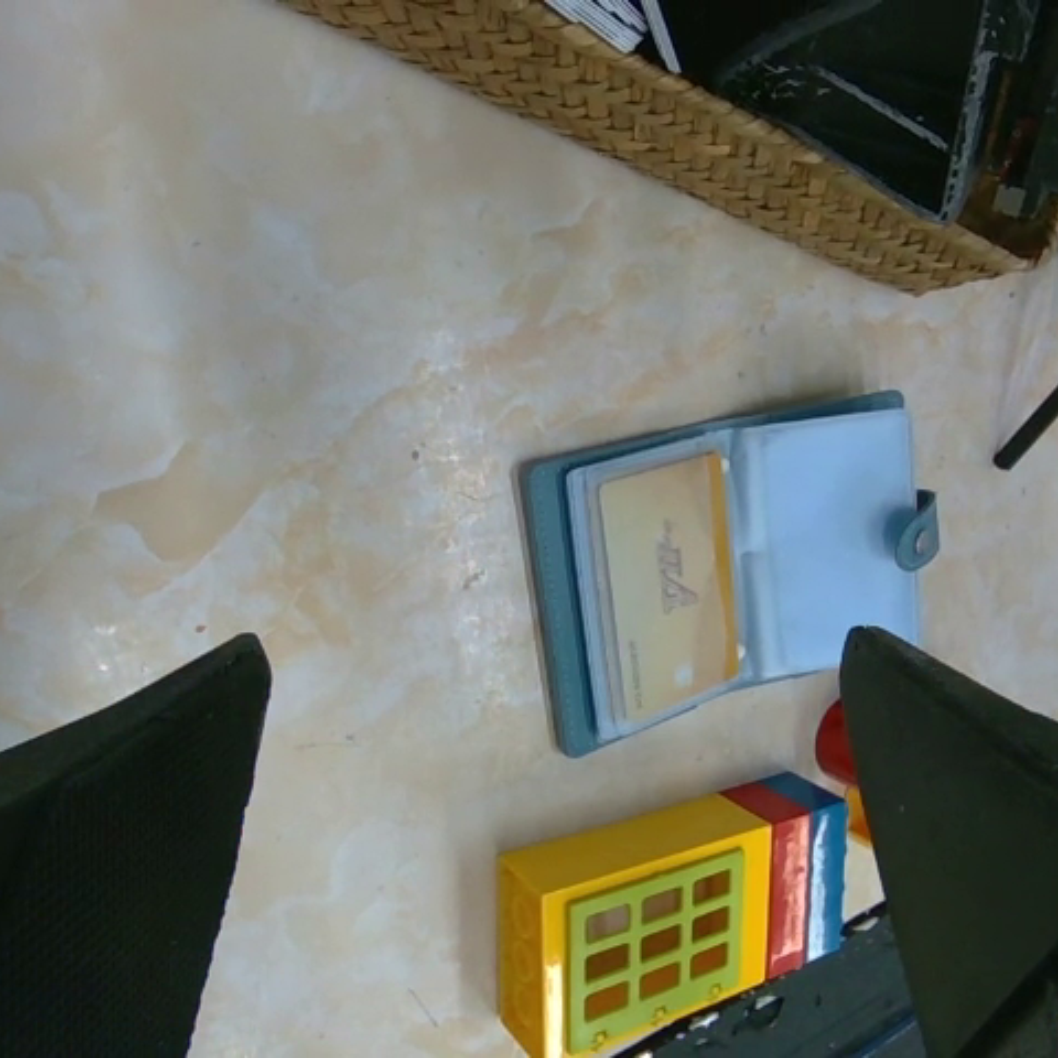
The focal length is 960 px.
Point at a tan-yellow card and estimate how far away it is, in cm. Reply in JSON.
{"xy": [657, 505], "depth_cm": 32.4}
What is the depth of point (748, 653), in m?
0.359
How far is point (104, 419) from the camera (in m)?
0.247
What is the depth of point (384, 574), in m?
0.291
